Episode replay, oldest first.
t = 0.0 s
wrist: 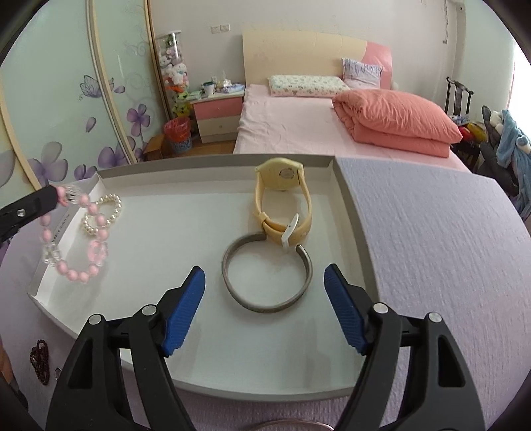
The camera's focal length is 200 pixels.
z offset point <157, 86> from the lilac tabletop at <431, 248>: 1.37m
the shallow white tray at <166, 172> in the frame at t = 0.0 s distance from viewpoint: 0.22m
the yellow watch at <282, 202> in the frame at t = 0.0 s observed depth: 0.20m
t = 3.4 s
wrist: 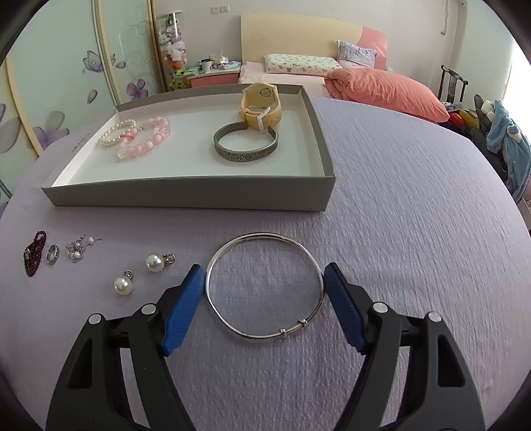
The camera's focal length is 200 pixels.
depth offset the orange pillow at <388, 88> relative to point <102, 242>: 0.62m
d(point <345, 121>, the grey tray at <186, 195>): 0.23m
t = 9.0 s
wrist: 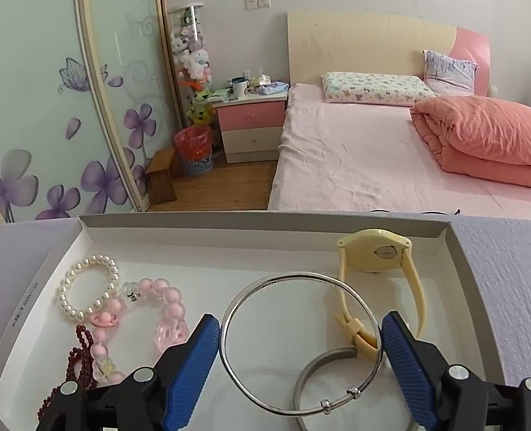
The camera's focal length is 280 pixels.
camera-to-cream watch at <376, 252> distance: 0.16m
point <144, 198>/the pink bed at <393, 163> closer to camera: the pink bed at <393, 163>
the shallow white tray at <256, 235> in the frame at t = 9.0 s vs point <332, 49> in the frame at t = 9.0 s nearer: the shallow white tray at <256, 235> in the frame at t = 9.0 s
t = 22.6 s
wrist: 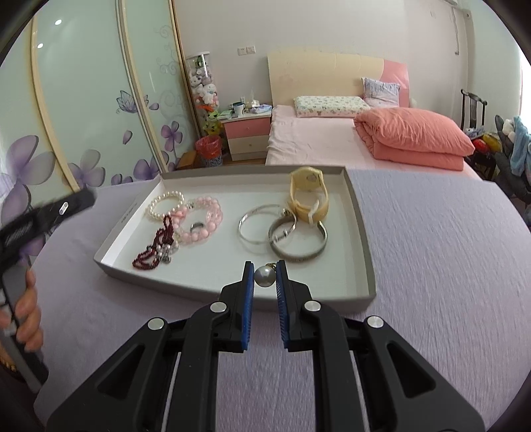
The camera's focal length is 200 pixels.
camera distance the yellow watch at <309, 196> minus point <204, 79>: -1.30m
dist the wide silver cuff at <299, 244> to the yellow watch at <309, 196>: 0.09m
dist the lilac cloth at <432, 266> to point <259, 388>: 0.22m
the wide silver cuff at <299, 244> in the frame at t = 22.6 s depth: 0.23m
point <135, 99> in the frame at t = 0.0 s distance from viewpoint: 1.23m
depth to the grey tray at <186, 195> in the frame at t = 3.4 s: 0.14m
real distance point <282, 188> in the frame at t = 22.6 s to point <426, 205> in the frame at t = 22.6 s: 0.24m
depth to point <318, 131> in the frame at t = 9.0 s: 1.15m
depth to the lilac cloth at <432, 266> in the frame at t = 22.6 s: 0.17m
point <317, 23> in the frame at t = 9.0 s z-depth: 1.52m
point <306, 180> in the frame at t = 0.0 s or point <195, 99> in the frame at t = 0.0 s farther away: point <195, 99> in the frame at t = 0.0 s
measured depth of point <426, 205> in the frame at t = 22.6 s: 0.25m
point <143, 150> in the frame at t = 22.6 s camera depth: 1.28m
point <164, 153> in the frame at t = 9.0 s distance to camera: 1.74m
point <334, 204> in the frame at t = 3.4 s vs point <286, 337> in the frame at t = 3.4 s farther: point <334, 204> in the frame at t = 3.4 s
